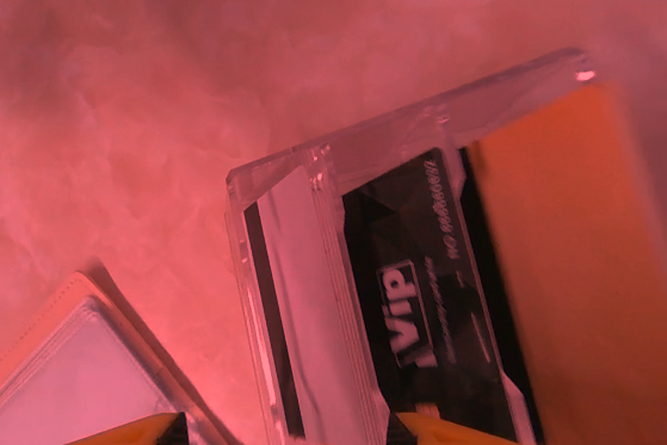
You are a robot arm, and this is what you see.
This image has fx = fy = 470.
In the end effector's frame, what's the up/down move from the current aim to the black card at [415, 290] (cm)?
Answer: 0.6 cm up
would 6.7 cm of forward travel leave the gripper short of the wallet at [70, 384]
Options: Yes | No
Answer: Yes
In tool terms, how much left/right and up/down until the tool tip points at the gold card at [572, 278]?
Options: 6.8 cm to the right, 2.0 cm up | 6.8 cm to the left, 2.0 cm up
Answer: 6.8 cm to the right, 2.0 cm up
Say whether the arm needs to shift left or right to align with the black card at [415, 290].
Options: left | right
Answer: right
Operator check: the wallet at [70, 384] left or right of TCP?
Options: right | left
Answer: left
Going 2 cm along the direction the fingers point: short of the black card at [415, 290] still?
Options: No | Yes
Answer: Yes
